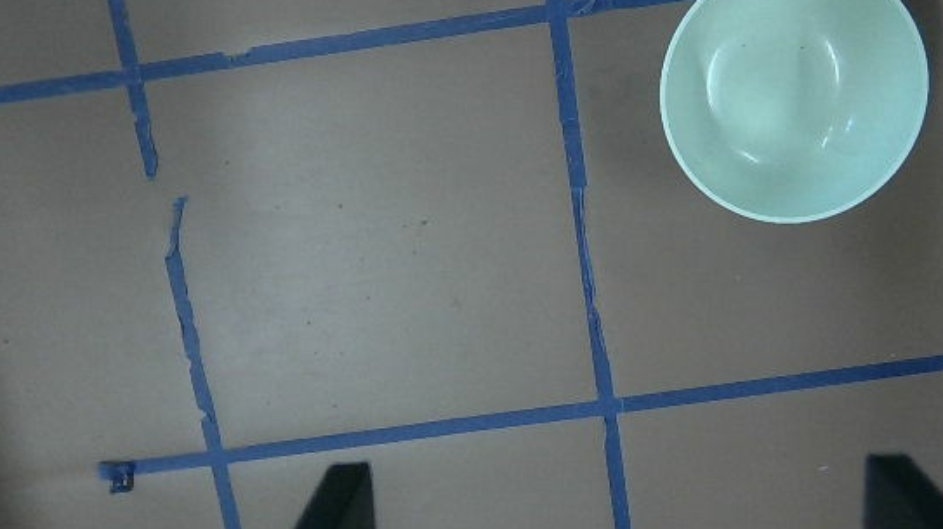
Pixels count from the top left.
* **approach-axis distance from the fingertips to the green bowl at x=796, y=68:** 30.8 centimetres
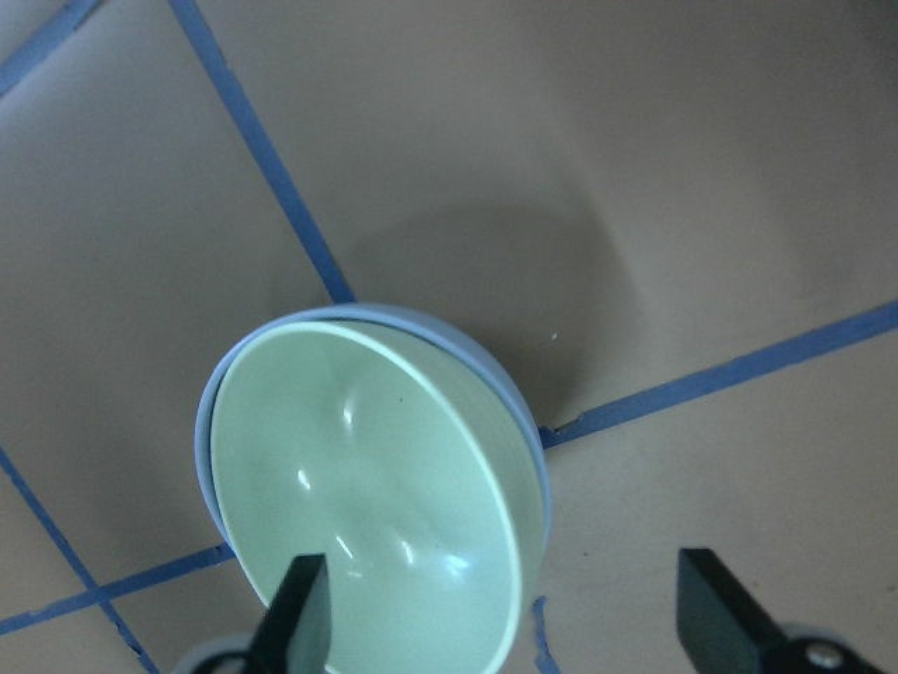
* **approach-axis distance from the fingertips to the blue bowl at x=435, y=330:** 7.1 centimetres
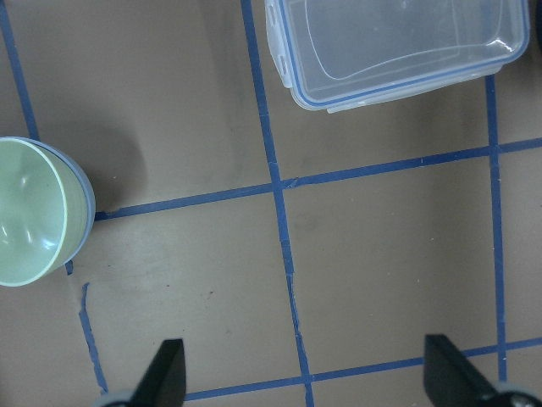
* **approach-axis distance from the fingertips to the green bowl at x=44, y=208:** 27.3 centimetres
